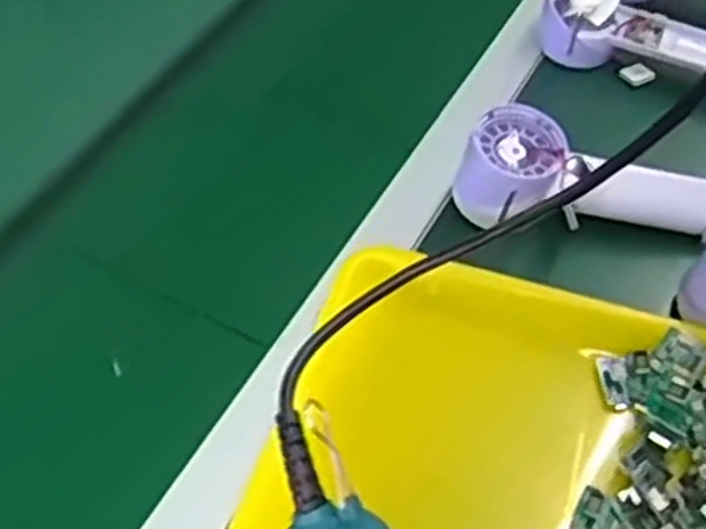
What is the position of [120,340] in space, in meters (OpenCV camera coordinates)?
(-0.139, 0.045, 0.573)

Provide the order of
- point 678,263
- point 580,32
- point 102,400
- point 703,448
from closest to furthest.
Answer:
point 703,448 → point 102,400 → point 678,263 → point 580,32

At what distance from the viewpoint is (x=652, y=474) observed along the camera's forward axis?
1.601 feet

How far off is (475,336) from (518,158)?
12.2cm

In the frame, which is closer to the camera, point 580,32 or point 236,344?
point 236,344

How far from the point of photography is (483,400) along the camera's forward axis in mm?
587

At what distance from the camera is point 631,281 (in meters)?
0.64

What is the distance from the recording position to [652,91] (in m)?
0.70

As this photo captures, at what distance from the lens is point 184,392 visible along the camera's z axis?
1.810ft

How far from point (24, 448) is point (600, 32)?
0.48 m

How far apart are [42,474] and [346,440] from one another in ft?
0.59

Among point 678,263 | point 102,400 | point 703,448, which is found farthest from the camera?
point 678,263

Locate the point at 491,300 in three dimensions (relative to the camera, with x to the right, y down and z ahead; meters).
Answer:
(0.082, 0.021, 0.541)

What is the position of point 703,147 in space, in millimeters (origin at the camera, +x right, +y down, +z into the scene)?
(277, -92, 705)

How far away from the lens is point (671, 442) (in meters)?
0.50

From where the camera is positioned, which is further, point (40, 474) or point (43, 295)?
point (43, 295)

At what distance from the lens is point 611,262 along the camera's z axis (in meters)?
0.63

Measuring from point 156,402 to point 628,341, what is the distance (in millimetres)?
281

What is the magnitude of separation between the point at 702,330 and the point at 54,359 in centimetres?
38.5

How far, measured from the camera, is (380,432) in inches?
23.47

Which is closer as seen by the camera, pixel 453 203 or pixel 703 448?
pixel 703 448

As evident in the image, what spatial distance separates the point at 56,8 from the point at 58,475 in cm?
47.6

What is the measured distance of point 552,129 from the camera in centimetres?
59.4
